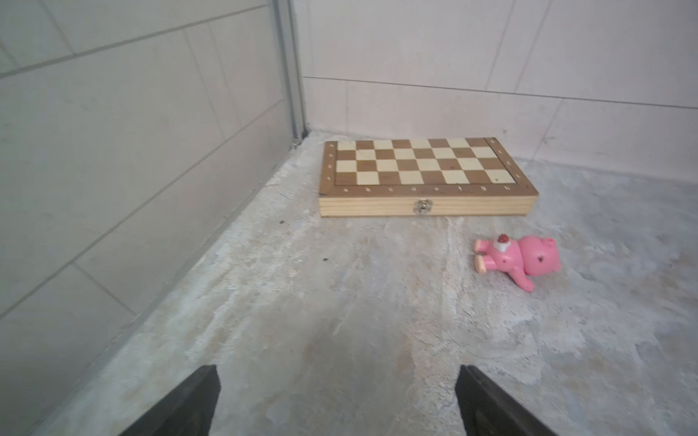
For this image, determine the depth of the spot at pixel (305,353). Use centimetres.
19.6

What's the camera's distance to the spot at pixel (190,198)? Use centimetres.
31.4

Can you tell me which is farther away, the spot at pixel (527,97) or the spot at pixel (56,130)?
spot at pixel (527,97)

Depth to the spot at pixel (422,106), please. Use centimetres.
42.5

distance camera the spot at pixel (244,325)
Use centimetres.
21.2

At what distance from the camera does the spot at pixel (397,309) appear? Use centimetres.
22.2

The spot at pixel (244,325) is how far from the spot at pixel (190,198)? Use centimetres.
18.6

